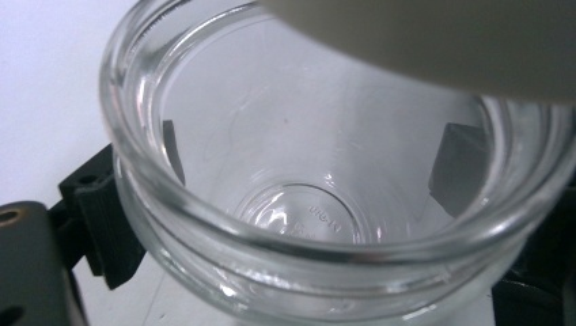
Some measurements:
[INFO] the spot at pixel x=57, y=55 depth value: 261 mm
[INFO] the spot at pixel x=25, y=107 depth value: 228 mm
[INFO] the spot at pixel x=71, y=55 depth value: 263 mm
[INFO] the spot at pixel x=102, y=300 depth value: 167 mm
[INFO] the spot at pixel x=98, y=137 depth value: 220 mm
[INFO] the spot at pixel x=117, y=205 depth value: 70 mm
